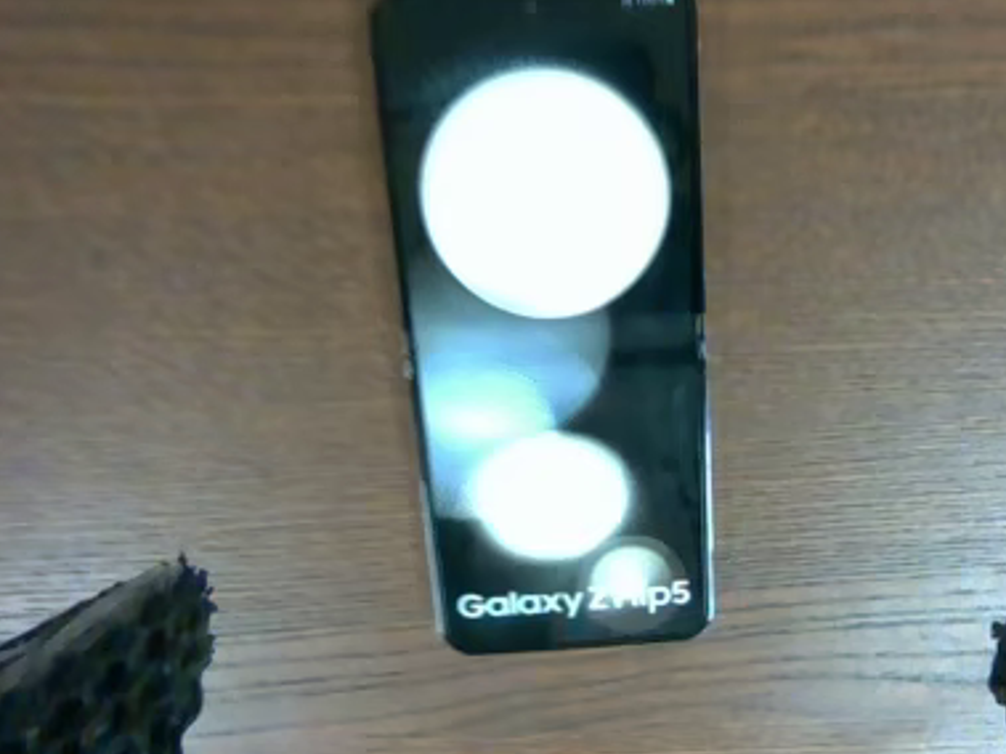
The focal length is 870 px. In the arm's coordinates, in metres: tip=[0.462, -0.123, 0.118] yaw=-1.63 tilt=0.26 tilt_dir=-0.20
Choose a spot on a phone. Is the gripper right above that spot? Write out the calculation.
Phone: pixel (534, 59)
Where the gripper would land: (600, 369)
Error right in the picture ≈ -0.015 m
Error up in the picture ≈ 0.071 m
Picture right, in the arm's axes = (cos(yaw), sin(yaw)) = (cos(-1.63), sin(-1.63)) = (-0.059, -0.998)
Picture up, in the arm's axes = (-sin(yaw), cos(yaw)) = (0.998, -0.059)
Move = error right × picture right + error up × picture up = -0.015 × (-0.059, -0.998) + 0.071 × (0.998, -0.059) = (0.072, 0.011) m
New position = tip + move = (0.462, -0.123) + (0.072, 0.011) = (0.534, -0.112) m
Length of the move = √(0.072² + 0.011²) = 0.073 m
Lined up (within 0.02 m)? 0.073 ≥ 0.02, so no
